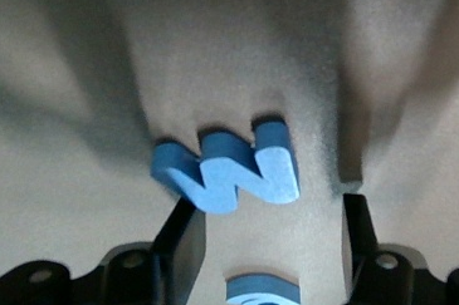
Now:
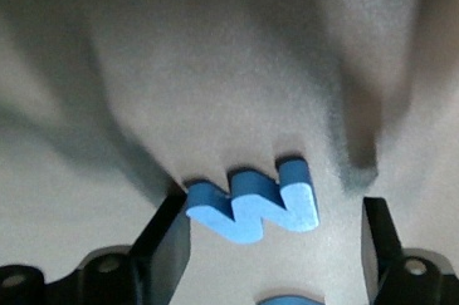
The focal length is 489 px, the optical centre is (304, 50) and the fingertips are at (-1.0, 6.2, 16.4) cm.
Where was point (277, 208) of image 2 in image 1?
[252, 176]
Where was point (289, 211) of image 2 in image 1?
[266, 179]
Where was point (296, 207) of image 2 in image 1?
[273, 175]
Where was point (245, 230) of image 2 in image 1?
[217, 198]
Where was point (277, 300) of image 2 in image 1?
[248, 278]
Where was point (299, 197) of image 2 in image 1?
[277, 164]
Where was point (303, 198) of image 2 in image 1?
[281, 165]
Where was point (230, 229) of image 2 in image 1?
[201, 196]
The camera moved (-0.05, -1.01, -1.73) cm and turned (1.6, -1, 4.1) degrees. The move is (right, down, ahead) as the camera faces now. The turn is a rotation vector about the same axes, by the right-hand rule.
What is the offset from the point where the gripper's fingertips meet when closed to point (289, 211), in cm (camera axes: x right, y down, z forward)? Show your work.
Match in image 1: (266, 179)
Lens distortion: small
Corrected for the turn = (266, 179) rotated by (-1.6, 1, -4.1) degrees = (284, 196)
Shift in y = 196 - 211 = -15 px
Pixels from centre = 196 - 50 = 146 px
Depth = (focal length * move down - pixels from centre * move ahead) / shift = (489 * (-1.01) - 146 * (-1.73)) / (-15) = (-493.89 - (-252.58)) / (-15) = -241.31 / (-15) = 16.1 cm
Right of the camera = (x - centre x) * depth / focal length = (289 - 304) * 16.1 / 489 = -0.5 cm
Down from the camera = (y - centre y) * depth / focal length = (211 - 50) * 16.1 / 489 = 5.3 cm
From the fingertips = (right, down, depth) - fingertips = (-0.5, 5.3, 16.1) - (-1.0, 6.2, 16.4) = (0.5, -0.9, -0.3) cm
Would the fingertips close on that exact spot? yes
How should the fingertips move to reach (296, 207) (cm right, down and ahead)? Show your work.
Match in image 1: (273, 175)
Lens distortion: small
Corrected for the turn = (273, 175) rotated by (-1.6, 1, -4.1) degrees = (291, 191)
Shift in y = 191 - 207 = -16 px
Pixels from centre = 191 - 50 = 141 px
Depth = (focal length * move down - pixels from centre * move ahead) / shift = (489 * (-1.01) - 141 * (-1.73)) / (-16) = (-493.89 - (-243.93)) / (-16) = -249.96 / (-16) = 15.6 cm
Right of the camera = (x - centre x) * depth / focal length = (296 - 304) * 15.6 / 489 = -0.3 cm
Down from the camera = (y - centre y) * depth / focal length = (207 - 50) * 15.6 / 489 = 5.0 cm
From the fingertips = (right, down, depth) - fingertips = (-0.3, 5.0, 15.6) - (-1.0, 6.2, 16.4) = (0.7, -1.2, -0.8) cm
Would the fingertips close on that exact spot? maybe
